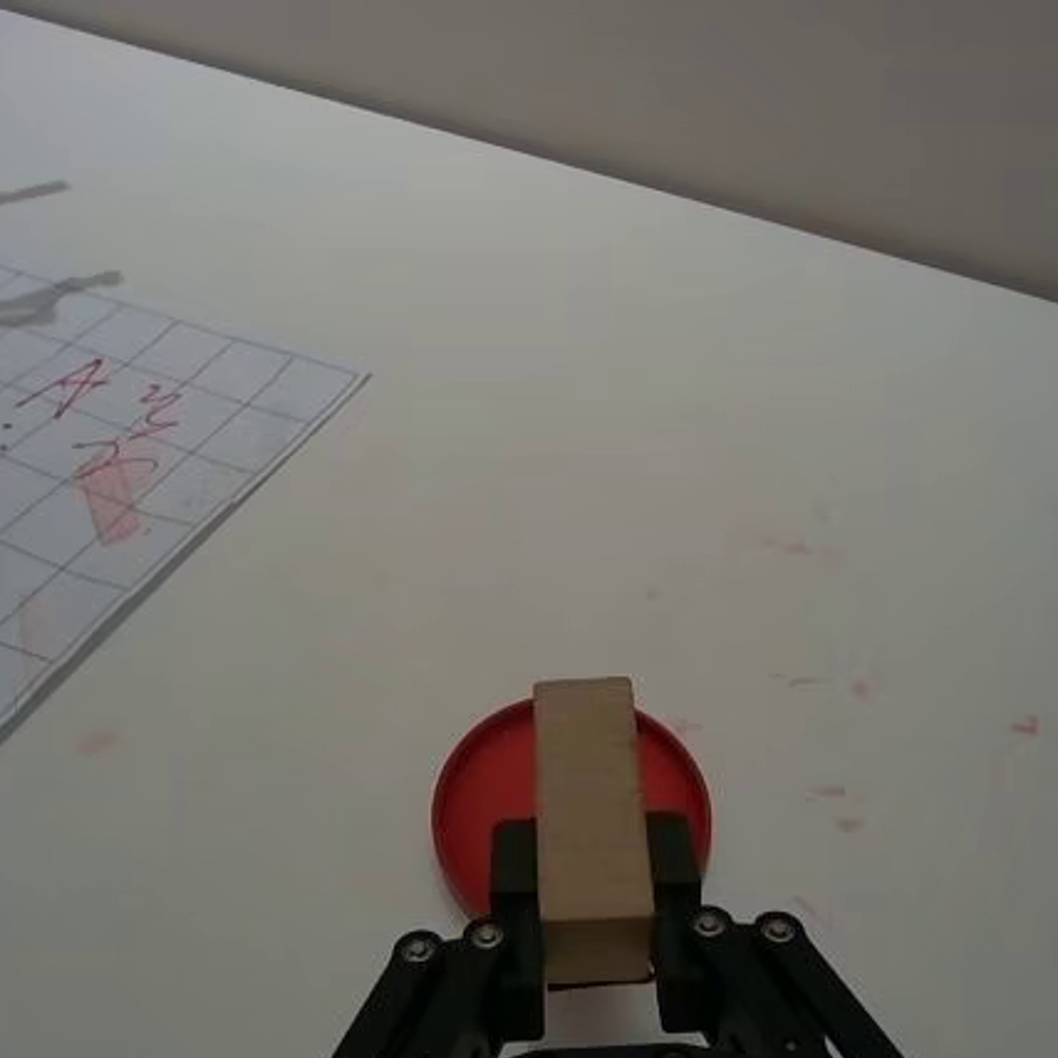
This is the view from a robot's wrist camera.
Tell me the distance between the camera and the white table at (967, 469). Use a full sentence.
The camera is separated from the white table at (967, 469) by 329 mm.
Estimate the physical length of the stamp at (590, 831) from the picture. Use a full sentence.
In real life, the stamp at (590, 831) is about 51 mm long.
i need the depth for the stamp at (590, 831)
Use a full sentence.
The stamp at (590, 831) appears at a camera distance of 161 mm.
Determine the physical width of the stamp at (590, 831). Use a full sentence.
The real width of the stamp at (590, 831) is roughly 18 mm.
